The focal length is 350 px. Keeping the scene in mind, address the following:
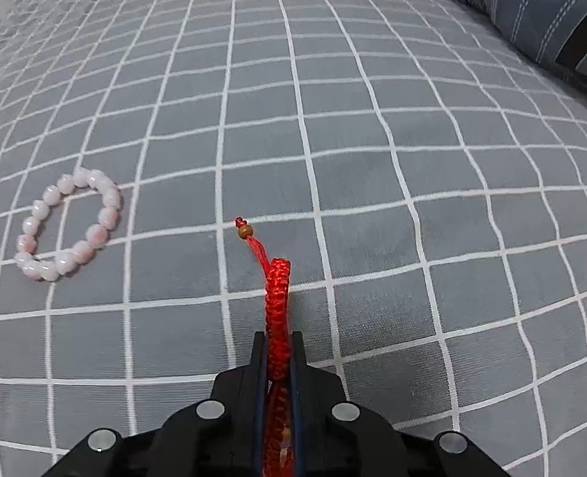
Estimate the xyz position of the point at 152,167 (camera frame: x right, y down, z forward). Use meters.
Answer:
(-0.084, -0.043, 0.192)

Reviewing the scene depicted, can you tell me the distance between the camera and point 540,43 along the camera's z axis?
0.810ft

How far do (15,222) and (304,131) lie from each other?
19.8 centimetres

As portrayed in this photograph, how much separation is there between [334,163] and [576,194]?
0.577 ft

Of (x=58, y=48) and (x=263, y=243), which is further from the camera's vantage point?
(x=58, y=48)

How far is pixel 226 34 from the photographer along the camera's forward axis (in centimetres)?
27.0

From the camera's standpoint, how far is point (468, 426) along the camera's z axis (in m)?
0.129

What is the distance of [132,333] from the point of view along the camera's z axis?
0.148 m

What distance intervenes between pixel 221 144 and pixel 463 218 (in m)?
0.144

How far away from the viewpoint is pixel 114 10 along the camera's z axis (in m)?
0.327

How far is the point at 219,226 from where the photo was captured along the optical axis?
0.567 feet

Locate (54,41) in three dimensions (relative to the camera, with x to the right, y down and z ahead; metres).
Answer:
(-0.291, -0.250, 0.300)

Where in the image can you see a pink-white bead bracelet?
(70, 227)

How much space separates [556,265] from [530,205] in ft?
0.133

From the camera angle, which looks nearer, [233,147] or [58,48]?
[233,147]

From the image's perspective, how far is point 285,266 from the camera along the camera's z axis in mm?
128

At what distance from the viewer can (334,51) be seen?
0.820 ft
